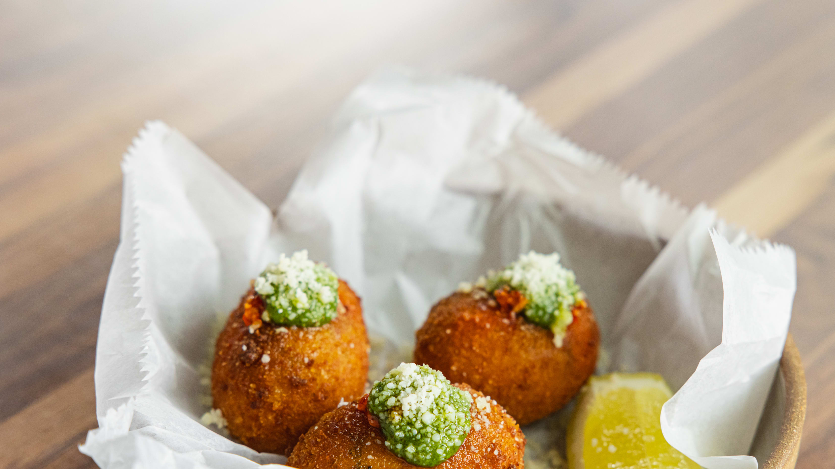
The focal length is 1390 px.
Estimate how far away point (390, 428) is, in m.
0.334
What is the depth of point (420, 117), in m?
0.438
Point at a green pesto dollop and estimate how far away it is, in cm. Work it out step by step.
Location: (420, 414)
Edges: (385, 375), (455, 453)
Apparent size = √((455 - 385)² + (453 - 375)²) = 105 px
Actual size ≈ 2.5 cm
Distance = focal length × actual size / apparent size = 1390 × 2.5 / 105 = 33.1 cm
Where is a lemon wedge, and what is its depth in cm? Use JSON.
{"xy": [628, 453], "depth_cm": 36.6}
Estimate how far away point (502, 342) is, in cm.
39.0
